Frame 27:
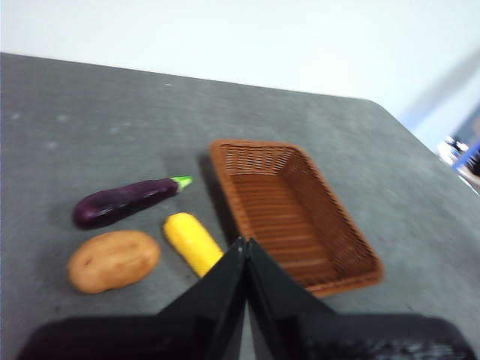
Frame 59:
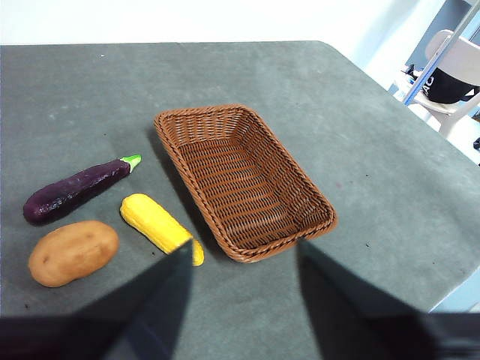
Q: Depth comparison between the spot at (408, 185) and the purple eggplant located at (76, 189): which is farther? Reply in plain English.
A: Probably the spot at (408, 185).
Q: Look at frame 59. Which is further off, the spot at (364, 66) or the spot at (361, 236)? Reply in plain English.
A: The spot at (364, 66) is further.
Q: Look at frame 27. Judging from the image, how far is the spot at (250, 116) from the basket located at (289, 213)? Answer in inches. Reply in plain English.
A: Best guess: 11.7 inches.
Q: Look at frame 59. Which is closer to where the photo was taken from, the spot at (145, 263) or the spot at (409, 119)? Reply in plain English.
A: Closer: the spot at (145, 263)
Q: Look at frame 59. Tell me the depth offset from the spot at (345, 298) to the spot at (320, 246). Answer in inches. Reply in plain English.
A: 17.9 inches more distance.
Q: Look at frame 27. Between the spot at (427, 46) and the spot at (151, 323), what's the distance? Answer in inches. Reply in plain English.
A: ~49.0 inches
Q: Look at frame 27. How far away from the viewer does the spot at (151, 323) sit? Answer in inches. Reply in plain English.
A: About 2.2 inches.
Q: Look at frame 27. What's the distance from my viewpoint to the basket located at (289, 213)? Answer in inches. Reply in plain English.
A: The basket located at (289, 213) sits about 23.0 inches away.
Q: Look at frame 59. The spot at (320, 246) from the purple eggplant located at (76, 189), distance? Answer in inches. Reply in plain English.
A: Around 14.3 inches, point to point.
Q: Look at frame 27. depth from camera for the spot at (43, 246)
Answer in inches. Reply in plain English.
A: Roughly 15.5 inches from the viewpoint.
